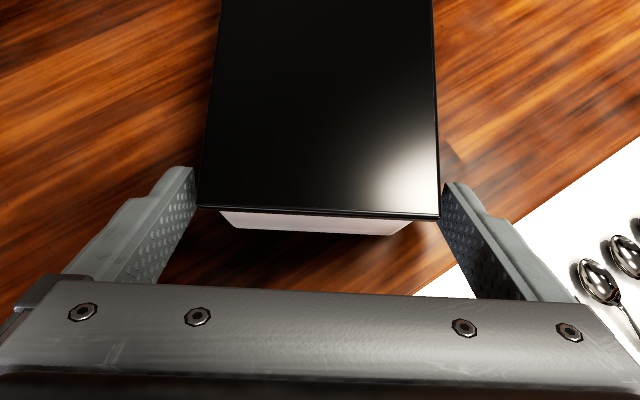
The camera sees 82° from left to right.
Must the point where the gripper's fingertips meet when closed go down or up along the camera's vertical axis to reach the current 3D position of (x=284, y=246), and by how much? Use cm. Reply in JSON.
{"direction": "down", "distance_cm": 2.5}

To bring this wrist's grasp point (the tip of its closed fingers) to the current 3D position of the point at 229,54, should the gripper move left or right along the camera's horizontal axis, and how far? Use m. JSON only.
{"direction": "left", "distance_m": 0.034}

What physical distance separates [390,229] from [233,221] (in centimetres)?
7.1

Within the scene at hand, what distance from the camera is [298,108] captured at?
13.8 centimetres

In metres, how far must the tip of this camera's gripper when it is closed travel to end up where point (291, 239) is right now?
0.034

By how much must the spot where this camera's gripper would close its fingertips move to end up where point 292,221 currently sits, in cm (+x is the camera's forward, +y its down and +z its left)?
(-0.4, 1.2, 1.2)

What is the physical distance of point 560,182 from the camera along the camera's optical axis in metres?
0.200

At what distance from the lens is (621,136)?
20.9cm

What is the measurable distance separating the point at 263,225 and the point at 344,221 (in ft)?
0.132

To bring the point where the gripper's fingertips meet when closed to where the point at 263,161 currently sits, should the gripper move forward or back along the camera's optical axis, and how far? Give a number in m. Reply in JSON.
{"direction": "back", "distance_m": 0.032}

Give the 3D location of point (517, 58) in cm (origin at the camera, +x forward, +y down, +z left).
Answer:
(21.9, -8.3, -11.6)

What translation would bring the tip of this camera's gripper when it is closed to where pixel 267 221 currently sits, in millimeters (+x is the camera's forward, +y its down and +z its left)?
(-1, 12, 23)

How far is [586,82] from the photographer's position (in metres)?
0.217

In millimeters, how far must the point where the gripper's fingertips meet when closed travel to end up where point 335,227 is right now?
18

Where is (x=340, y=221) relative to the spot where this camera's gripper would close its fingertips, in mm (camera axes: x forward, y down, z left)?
(-8, 11, -9)

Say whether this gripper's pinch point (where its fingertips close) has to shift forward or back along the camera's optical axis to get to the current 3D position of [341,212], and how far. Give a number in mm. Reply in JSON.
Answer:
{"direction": "back", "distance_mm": 34}

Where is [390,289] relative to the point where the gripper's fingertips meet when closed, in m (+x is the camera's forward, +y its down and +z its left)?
(0.018, 0.046, -0.035)

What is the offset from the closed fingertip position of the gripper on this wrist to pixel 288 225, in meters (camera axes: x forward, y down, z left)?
(0.006, 0.014, 0.014)

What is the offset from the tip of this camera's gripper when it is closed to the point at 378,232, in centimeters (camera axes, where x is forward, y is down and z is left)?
(1.4, 1.8, -2.8)
